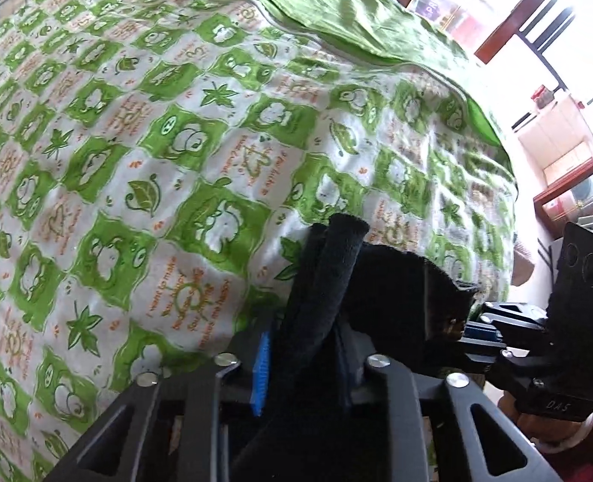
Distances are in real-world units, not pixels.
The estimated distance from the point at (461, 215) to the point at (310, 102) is 14 cm.
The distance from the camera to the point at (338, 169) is 15 cm.
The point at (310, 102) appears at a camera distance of 16 cm.
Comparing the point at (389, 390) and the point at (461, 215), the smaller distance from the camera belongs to the point at (389, 390).
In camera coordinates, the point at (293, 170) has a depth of 14 cm.
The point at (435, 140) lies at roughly 19 cm from the camera.
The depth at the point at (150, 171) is 13 cm.
